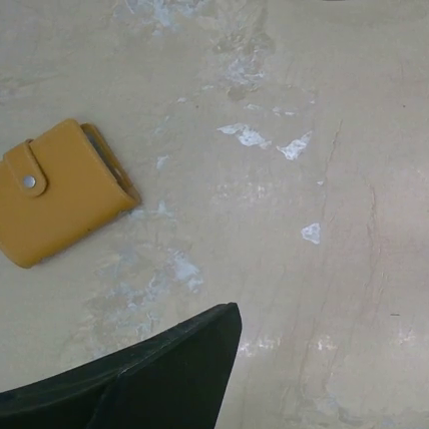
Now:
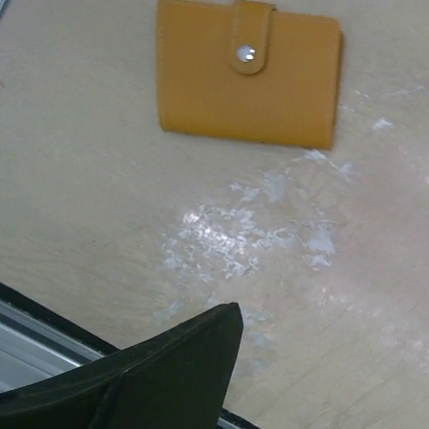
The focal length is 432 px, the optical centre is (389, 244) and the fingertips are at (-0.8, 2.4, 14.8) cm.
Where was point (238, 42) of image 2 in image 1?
[20, 178]
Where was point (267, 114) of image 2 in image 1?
[74, 210]
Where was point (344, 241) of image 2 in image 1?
[199, 257]
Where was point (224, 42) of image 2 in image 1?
[12, 185]
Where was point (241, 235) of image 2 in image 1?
[129, 303]
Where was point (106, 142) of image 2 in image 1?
[4, 302]
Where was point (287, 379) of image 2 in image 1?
[238, 386]
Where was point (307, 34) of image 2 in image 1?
[58, 142]
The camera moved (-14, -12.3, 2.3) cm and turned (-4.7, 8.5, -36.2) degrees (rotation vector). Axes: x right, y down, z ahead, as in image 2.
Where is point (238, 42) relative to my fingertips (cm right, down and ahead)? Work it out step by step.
In image 1: (20, 178)
Lens distortion: small
With the camera's turn undone = (20, 178) rotated by (4.7, -8.5, 36.2) degrees = (28, -136)
Parallax in x = 28 - 238 = -210 px
Pixels from centre = 28 - 389 = -361 px
Depth = (focal length * move right - pixels from centre * move ahead) / parallax = (432 * (-14) - (-361) * 2.3) / (-210) = (-6048 - (-830.3)) / (-210) = -5217.7 / (-210) = 24.8 cm
Right of the camera: about -8.8 cm
Down from the camera: about -11.8 cm
Offset = (right, down, depth) - fingertips = (-8.8, -11.8, 24.8) - (-0.8, 2.4, 14.8) = (-8.0, -14.2, 10.0) cm
Between the fingers? no
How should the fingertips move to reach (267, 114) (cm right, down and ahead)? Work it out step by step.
In image 1: (74, 210)
Lens distortion: small
With the camera's turn undone = (74, 210) rotated by (4.7, -8.5, 36.2) degrees = (66, -60)
Parallax in x = 66 - 267 = -201 px
Pixels from centre = 66 - 389 = -323 px
Depth = (focal length * move right - pixels from centre * move ahead) / parallax = (432 * (-14) - (-323) * 2.3) / (-201) = (-6048 - (-742.9)) / (-201) = -5305.1 / (-201) = 26.4 cm
Right of the camera = (x - centre x) * depth / focal length = (267 - 389) * 26.4 / 432 = -7.5 cm
Down from the camera = (y - centre y) * depth / focal length = (114 - 244) * 26.4 / 432 = -7.9 cm
Offset = (right, down, depth) - fingertips = (-7.5, -7.9, 26.4) - (-0.8, 2.4, 14.8) = (-6.7, -10.3, 11.6) cm
Between the fingers? no
